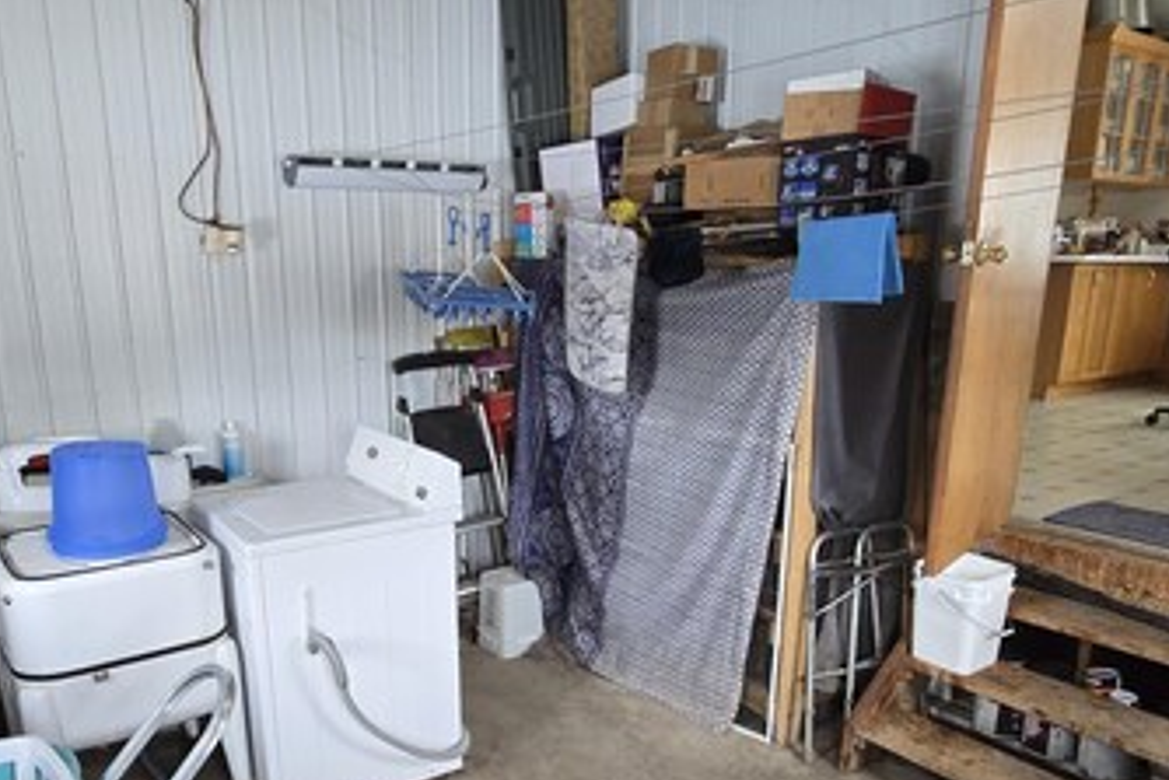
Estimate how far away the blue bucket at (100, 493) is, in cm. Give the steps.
Edges: (108, 439), (108, 561)
True size: about 28.1 cm
Size in the image = 561 - 439 = 122 px
Focal length: about 910 px
Distance from the camera = focal length * true size / size in the image = 910 * 28.1 / 122 = 209.6 cm
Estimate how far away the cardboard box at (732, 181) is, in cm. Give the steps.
Edges: (684, 180), (780, 180)
True size: about 30.9 cm
Size in the image = 780 - 684 = 96 px
Distance from the camera = focal length * true size / size in the image = 910 * 30.9 / 96 = 292.9 cm
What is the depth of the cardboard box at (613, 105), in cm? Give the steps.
Edges: (617, 76), (617, 135)
True size: about 22.3 cm
Size in the image = 135 - 76 = 59 px
Distance from the camera = focal length * true size / size in the image = 910 * 22.3 / 59 = 343.9 cm
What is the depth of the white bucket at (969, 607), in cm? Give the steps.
Edges: (965, 552), (965, 677)
True size: about 33.5 cm
Size in the image = 677 - 552 = 125 px
Distance from the camera = focal length * true size / size in the image = 910 * 33.5 / 125 = 243.9 cm
